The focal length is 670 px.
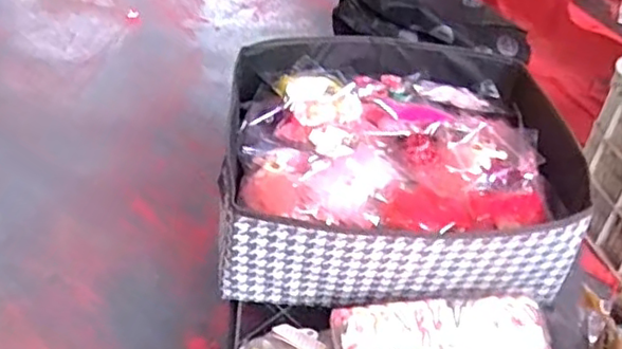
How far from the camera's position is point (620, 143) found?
1122 millimetres

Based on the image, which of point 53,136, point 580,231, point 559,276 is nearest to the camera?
point 580,231

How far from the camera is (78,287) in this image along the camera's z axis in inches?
42.24

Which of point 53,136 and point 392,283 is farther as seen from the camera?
point 53,136

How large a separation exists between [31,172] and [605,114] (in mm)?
1033

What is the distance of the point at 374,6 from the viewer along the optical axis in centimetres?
147.4

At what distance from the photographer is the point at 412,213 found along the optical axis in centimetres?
73.6

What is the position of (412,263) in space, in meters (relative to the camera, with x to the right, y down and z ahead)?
(0.107, 0.095, 0.715)

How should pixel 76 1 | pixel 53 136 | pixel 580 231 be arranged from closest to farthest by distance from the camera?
pixel 580 231
pixel 53 136
pixel 76 1

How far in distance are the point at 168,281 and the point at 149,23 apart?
821 mm

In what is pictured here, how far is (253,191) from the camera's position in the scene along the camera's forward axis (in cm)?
72.8

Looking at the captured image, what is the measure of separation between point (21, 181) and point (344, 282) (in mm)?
757

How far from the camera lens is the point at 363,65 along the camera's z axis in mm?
955

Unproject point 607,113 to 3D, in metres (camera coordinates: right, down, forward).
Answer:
(0.497, -0.102, 1.139)

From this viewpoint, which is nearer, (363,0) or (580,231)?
(580,231)

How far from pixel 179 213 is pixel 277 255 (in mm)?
504

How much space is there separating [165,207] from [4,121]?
0.408 m

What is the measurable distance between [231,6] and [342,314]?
3.972ft

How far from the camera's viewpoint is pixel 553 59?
1679 millimetres

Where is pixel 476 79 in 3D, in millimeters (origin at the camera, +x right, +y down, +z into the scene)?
(235, -134, 960)

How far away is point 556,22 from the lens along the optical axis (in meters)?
1.673

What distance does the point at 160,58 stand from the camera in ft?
5.170

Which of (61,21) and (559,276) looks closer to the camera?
(559,276)
